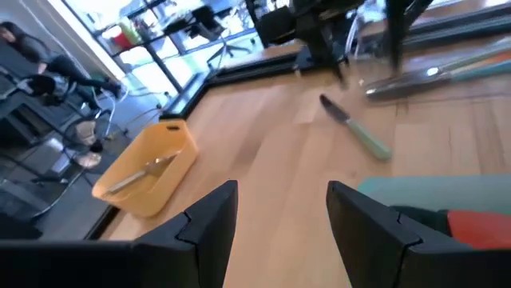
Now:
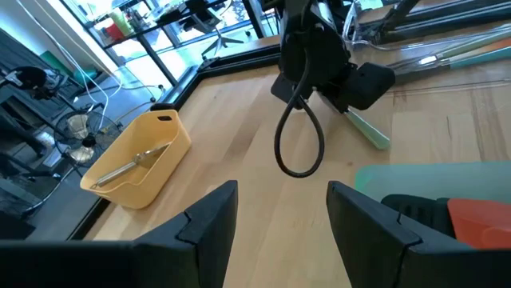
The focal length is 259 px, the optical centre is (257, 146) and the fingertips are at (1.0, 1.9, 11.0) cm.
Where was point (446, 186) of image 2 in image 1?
[447, 198]
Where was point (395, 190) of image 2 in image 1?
[398, 201]
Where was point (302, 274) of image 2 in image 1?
[307, 279]
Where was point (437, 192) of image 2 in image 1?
[438, 204]
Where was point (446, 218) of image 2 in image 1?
[447, 229]
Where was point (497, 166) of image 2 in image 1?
[496, 179]
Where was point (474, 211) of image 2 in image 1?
[474, 223]
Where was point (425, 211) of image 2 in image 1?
[427, 221]
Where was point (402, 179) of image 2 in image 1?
[403, 190]
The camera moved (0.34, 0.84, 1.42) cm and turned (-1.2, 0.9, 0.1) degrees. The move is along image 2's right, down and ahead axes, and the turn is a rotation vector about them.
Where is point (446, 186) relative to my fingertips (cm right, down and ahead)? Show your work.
Match in image 1: (447, 198)
Lens distortion: small
Corrected for the turn = (447, 198) rotated by (1.2, -0.9, -0.1) degrees = (440, 192)
Disparity in x = 440 − 446 = -6 px, too small to triangulate
Estimated depth ≈ 26.5 cm
Right of the camera ≈ 19.6 cm
Down from the camera ≈ 4.2 cm
Offset = (right, down, depth) − fingertips = (19.6, 4.2, 26.5) − (1.0, 1.9, 11.0) = (18.6, 2.3, 15.5) cm
Would the fingertips close on that exact spot? no
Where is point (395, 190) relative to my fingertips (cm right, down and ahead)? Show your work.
Match in image 1: (398, 201)
Lens distortion: small
Corrected for the turn = (398, 201) rotated by (1.2, -0.9, -0.1) degrees = (392, 195)
Disparity in y = 195 − 190 = 5 px, too small to triangulate
Estimated depth ≈ 28.9 cm
Right of the camera = (x − centre x) × depth ÷ focal length = (395 − 257) × 28.9 ÷ 259 = 15.4 cm
Down from the camera = (y − centre y) × depth ÷ focal length = (190 − 146) × 28.9 ÷ 259 = 4.9 cm
Offset = (right, down, depth) − fingertips = (15.4, 4.9, 28.9) − (1.0, 1.9, 11.0) = (14.4, 3.0, 17.9) cm
Would the fingertips close on that exact spot? no
